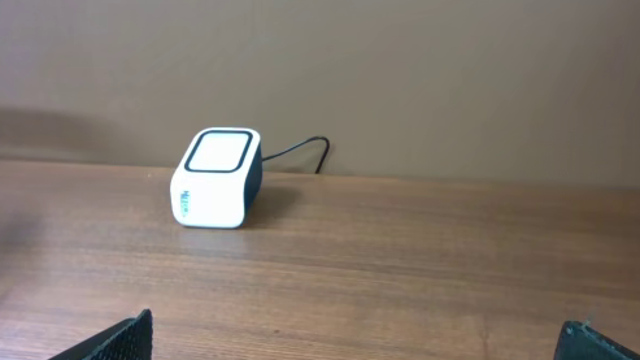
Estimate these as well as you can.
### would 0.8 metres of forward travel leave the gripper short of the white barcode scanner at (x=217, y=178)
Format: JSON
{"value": false}

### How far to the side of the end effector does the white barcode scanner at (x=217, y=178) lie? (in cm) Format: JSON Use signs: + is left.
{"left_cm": 15.9}

